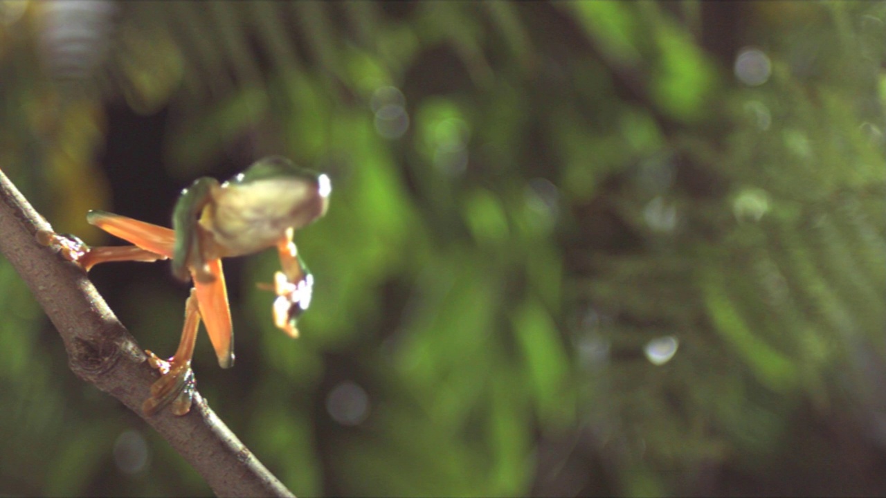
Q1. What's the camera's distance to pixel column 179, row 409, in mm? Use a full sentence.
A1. Relative to the camera, pixel column 179, row 409 sits at a depth of 244 millimetres.

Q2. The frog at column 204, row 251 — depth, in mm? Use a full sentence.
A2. Along the camera's viewing axis, the frog at column 204, row 251 is 236 millimetres out.

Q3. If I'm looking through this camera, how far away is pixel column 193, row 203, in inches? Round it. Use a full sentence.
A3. The camera sees pixel column 193, row 203 at a depth of 9 inches.

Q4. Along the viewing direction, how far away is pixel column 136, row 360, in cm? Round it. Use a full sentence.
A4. The distance from the camera to pixel column 136, row 360 is 25 centimetres.

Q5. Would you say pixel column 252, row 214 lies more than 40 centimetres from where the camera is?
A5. Nope.

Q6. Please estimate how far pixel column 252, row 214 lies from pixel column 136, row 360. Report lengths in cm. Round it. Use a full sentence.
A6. Pixel column 252, row 214 and pixel column 136, row 360 sit about 4 centimetres from each other.

